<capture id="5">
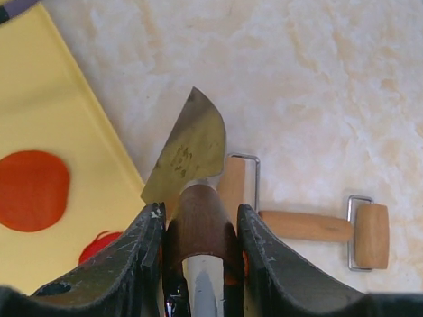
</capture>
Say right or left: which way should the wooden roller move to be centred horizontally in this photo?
Left
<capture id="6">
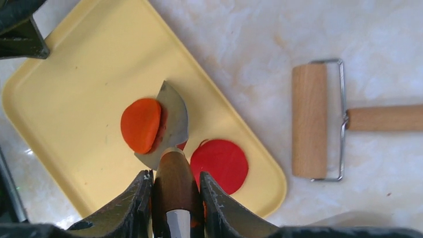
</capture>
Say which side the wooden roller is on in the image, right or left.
Right
